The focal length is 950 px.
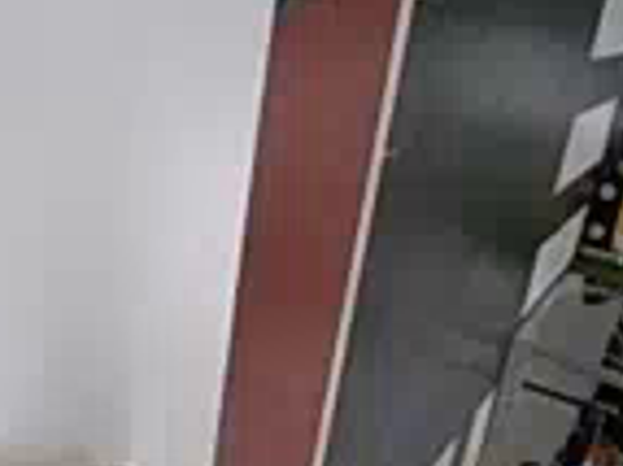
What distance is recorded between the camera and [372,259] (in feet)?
11.095

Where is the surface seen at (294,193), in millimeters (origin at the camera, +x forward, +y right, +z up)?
(2754, -48, 107)

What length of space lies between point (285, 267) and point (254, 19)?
2353mm

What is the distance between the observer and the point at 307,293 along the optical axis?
298.9cm

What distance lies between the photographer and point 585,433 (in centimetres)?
938.8

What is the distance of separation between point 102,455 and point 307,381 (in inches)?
107.18

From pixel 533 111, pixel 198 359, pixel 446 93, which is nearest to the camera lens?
pixel 198 359

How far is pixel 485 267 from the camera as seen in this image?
16.179ft

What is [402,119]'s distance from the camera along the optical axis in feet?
10.758

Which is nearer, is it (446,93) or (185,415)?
(185,415)

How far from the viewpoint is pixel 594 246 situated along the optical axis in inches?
316.70

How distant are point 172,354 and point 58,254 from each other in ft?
0.403

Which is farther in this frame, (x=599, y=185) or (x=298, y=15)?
(x=599, y=185)

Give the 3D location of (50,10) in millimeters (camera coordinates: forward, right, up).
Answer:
(361, -96, 81)

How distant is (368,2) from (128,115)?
2448mm

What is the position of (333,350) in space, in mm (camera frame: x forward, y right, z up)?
(3262, 78, -413)

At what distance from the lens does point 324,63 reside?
2.674 metres

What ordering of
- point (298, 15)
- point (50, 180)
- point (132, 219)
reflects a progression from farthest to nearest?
point (298, 15)
point (132, 219)
point (50, 180)

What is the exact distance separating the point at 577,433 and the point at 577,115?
4359mm

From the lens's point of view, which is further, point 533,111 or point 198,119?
point 533,111

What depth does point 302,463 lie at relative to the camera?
334.0cm

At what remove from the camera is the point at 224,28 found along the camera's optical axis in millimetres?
468

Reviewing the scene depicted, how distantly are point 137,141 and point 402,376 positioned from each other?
3.735 m
